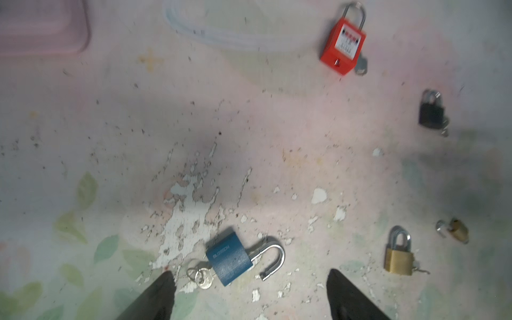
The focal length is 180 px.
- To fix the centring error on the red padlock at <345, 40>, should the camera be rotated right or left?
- right
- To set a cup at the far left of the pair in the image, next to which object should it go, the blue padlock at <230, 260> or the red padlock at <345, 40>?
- the blue padlock
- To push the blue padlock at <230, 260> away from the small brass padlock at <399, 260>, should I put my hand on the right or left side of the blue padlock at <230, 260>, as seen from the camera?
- right
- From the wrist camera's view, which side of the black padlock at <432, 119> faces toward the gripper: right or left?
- left
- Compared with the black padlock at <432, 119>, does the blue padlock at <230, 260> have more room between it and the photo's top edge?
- yes
